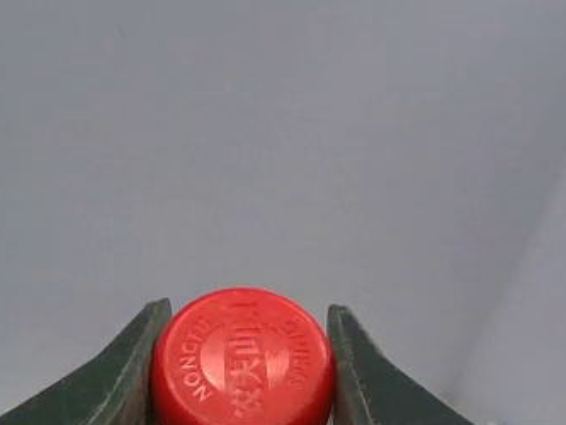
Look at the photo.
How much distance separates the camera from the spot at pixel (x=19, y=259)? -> 65.1 centimetres
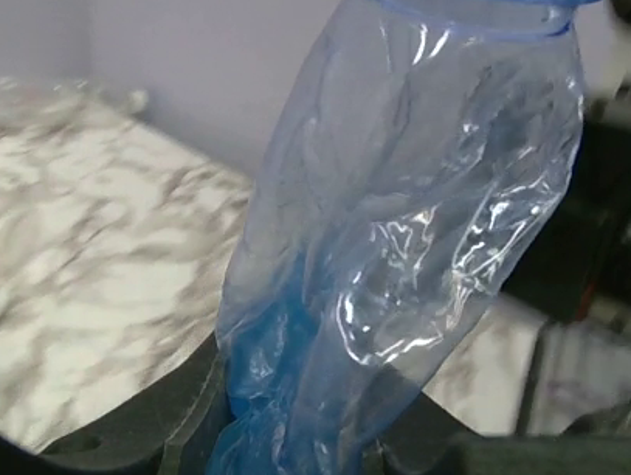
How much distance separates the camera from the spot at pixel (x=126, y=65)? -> 84.9 centimetres
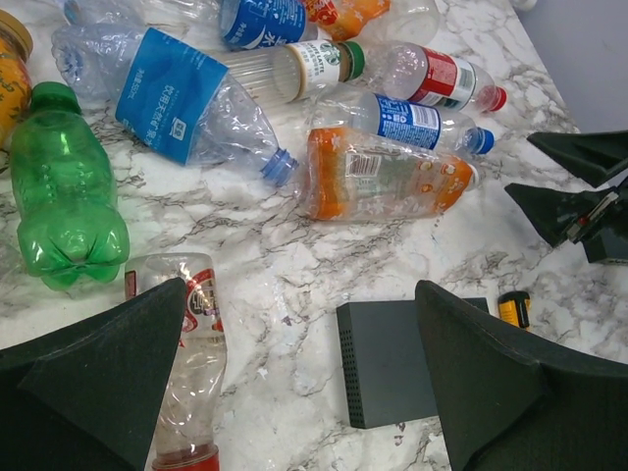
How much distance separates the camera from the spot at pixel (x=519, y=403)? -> 7.4 centimetres
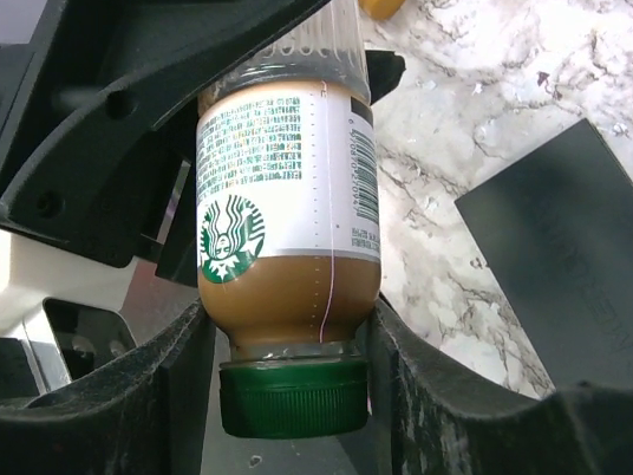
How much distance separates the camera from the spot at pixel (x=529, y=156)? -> 30.6 centimetres
